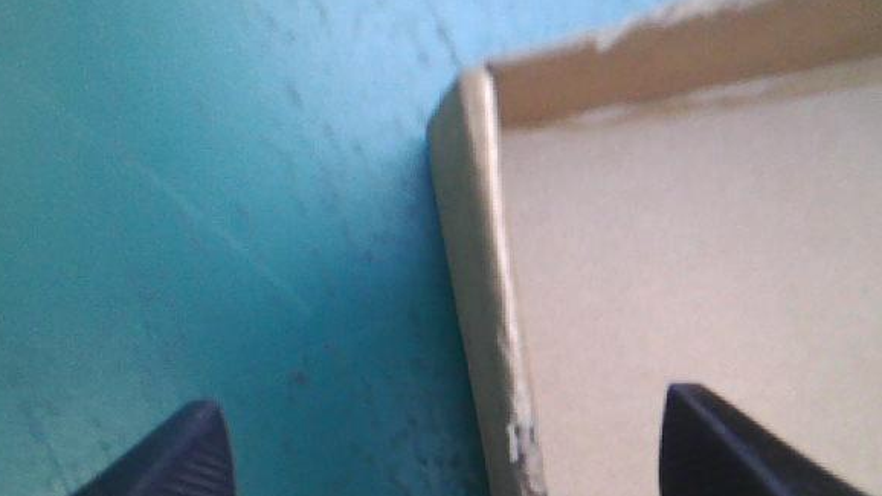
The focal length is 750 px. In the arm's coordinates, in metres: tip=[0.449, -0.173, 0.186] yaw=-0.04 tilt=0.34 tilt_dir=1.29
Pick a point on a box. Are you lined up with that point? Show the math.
Box: pixel (685, 194)
Going straight down, the gripper lands at: (413, 347)
Offset right in the image ≈ 0.080 m
Offset up in the image ≈ 0.042 m
Image right, in the arm's axes = (cos(yaw), sin(yaw)) = (cos(-0.04), sin(-0.04)) = (0.999, -0.040)
Image up, in the arm's axes = (-sin(yaw), cos(yaw)) = (0.040, 0.999)
Move = offset right × image right + offset up × image up = 0.080 × (0.999, -0.040) + 0.042 × (0.040, 0.999) = (0.082, 0.039) m
New position = tip + move = (0.449, -0.173) + (0.082, 0.039) = (0.531, -0.134) m
Length of the move = √(0.082² + 0.039²) = 0.091 m
Lined up (within 0.02 m)? 0.091 ≥ 0.02, so no
